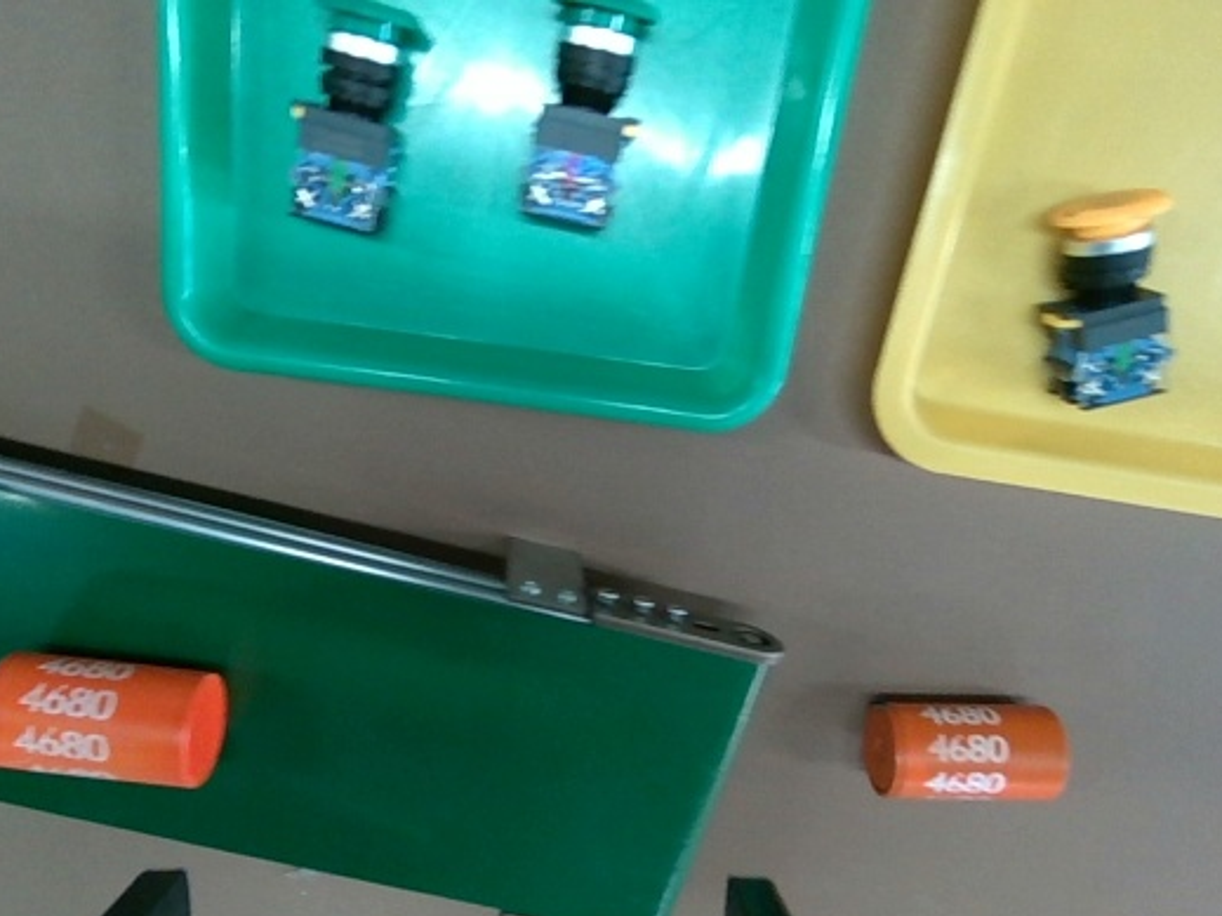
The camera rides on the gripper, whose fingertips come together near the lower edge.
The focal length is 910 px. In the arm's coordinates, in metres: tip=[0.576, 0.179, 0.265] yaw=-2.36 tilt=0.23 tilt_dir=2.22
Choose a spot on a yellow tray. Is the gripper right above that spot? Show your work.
Yellow tray: pixel (971, 413)
Spot straight below the gripper: (514, 500)
Error right in the image ≈ 0.199 m
Error up in the image ≈ 0.040 m
Image right, in the arm's axes = (cos(yaw), sin(yaw)) = (cos(-2.36), sin(-2.36)) = (-0.710, -0.704)
Image up, in the arm's axes = (-sin(yaw), cos(yaw)) = (0.704, -0.710)
Move = error right · image right + error up · image up = 0.199 · (-0.710, -0.704) + 0.040 · (0.704, -0.710) = (-0.113, -0.168) m
New position = tip + move = (0.576, 0.179) + (-0.113, -0.168) = (0.463, 0.011) m
Length of the move = √((-0.113)² + (-0.168)²) = 0.202 m
Lined up (within 0.02 m)? 0.202 ≥ 0.02, so no
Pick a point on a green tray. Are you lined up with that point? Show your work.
Green tray: pixel (474, 356)
Spot straight below the gripper: (514, 500)
Error right in the image ≈ -0.015 m
Error up in the image ≈ 0.066 m
Image right, in the arm's axes = (cos(yaw), sin(yaw)) = (cos(-2.36), sin(-2.36)) = (-0.710, -0.704)
Image up, in the arm's axes = (-sin(yaw), cos(yaw)) = (0.704, -0.710)
Move = error right · image right + error up · image up = -0.015 · (-0.710, -0.704) + 0.066 · (0.704, -0.710) = (0.057, -0.036) m
New position = tip + move = (0.576, 0.179) + (0.057, -0.036) = (0.633, 0.143) m
Length of the move = √(0.057² + (-0.036)²) = 0.067 m
Lined up (within 0.02 m)? 0.067 ≥ 0.02, so no
